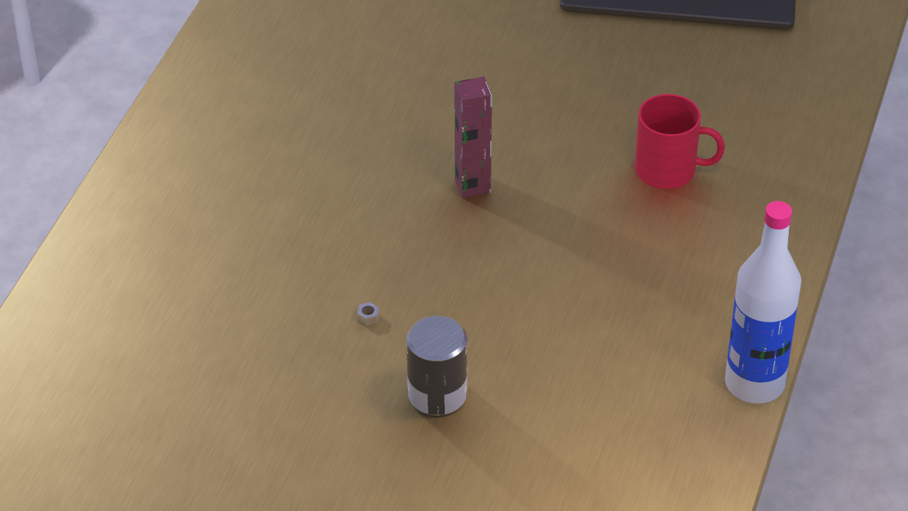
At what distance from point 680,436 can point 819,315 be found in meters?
1.17

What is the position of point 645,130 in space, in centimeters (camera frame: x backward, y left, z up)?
(-305.8, -25.6, 16.8)

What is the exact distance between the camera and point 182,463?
2.78 m

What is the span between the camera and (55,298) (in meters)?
2.97

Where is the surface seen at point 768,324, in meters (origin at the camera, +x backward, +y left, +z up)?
(-2.740, -0.378, -0.083)

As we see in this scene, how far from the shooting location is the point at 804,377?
150.38 inches

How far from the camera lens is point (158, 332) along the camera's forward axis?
9.614 feet

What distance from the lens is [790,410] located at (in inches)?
148.42

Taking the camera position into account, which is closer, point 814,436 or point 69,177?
point 814,436

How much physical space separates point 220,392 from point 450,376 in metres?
0.30

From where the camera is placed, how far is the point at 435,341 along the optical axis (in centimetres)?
277.0

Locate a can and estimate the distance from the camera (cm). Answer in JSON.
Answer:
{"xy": [437, 365], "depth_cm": 275.9}

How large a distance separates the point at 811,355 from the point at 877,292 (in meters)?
0.20

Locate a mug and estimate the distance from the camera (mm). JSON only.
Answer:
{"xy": [671, 141], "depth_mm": 3049}

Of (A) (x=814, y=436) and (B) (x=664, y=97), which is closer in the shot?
(B) (x=664, y=97)

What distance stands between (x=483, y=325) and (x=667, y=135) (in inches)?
14.42

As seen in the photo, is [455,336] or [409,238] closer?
[455,336]

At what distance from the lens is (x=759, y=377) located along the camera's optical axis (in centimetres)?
280.9

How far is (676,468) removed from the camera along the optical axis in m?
2.77
